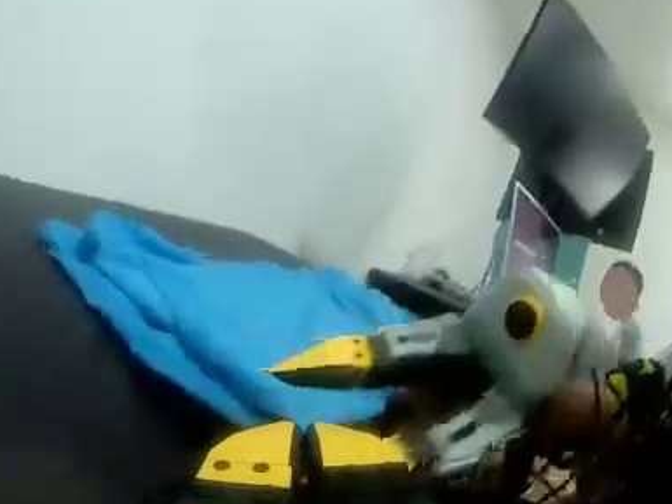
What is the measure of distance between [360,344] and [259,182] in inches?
31.02

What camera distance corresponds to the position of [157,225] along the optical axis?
567mm

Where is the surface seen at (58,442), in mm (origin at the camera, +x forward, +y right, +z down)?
(102, -109, 77)

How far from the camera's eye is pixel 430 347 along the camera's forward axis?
0.212 m

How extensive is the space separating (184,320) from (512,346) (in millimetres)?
193

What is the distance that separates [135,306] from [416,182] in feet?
4.826

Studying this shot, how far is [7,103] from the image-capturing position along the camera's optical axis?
393 millimetres

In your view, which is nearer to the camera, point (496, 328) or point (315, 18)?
point (496, 328)

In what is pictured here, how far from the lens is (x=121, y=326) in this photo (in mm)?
191

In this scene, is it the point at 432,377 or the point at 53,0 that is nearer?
the point at 432,377

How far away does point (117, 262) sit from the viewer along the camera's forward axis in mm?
259

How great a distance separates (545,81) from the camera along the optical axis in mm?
622

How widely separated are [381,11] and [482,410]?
119.4 cm

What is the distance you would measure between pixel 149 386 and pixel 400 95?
1.306m

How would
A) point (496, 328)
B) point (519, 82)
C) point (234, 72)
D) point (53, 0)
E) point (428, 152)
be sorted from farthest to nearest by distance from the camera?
1. point (428, 152)
2. point (234, 72)
3. point (519, 82)
4. point (53, 0)
5. point (496, 328)

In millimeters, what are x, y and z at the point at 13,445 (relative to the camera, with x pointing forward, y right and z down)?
(84, -120, 74)

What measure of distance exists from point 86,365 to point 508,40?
2.495m

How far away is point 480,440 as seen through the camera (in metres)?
0.172

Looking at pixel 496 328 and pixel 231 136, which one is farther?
pixel 231 136

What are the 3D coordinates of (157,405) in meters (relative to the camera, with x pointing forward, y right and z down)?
(0.162, -0.090, 0.079)

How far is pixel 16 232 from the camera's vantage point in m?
0.249

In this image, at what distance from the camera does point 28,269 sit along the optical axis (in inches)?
8.15

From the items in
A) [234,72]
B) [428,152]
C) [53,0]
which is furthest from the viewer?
[428,152]
